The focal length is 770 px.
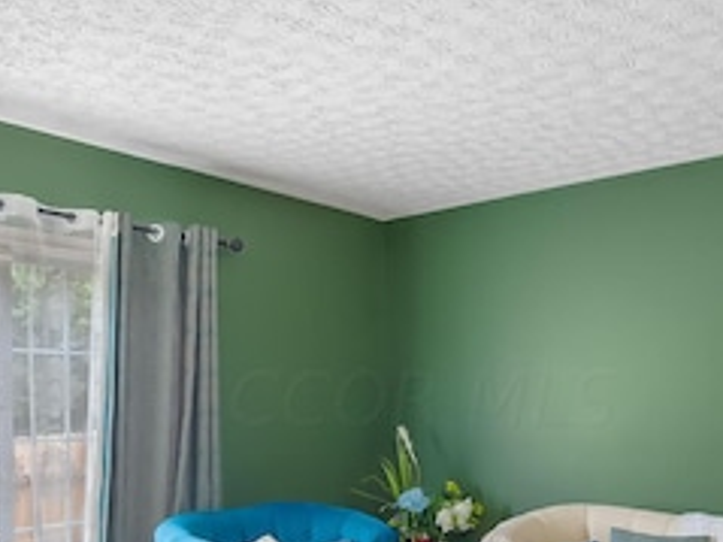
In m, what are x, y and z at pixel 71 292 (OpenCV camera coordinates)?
(-1.26, 0.13, 3.53)

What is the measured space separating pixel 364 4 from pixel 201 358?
6.79ft

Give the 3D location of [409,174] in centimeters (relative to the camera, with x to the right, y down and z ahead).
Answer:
(28, -47, 418)

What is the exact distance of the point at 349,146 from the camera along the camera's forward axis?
374cm

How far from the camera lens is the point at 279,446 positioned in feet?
14.1

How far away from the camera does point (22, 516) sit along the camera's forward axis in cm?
325

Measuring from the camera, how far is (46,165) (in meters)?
3.59

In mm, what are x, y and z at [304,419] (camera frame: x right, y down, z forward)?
(-320, 897, 4451)

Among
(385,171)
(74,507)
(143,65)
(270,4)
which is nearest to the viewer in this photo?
(270,4)

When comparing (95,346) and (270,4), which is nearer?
(270,4)

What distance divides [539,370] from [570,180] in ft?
3.50

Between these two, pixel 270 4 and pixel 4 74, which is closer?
pixel 270 4

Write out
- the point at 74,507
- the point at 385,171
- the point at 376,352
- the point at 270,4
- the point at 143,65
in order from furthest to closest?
1. the point at 376,352
2. the point at 385,171
3. the point at 74,507
4. the point at 143,65
5. the point at 270,4

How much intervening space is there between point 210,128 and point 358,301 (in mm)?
1740

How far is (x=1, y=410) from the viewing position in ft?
10.7

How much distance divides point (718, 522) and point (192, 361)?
2.60m

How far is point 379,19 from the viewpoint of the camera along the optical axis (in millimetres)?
2501

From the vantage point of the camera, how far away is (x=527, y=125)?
3.42 metres

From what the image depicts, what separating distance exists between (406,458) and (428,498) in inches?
15.2

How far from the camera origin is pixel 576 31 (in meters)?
2.55

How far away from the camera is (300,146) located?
148 inches

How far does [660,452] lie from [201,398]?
2349 millimetres

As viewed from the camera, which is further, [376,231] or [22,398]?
[376,231]
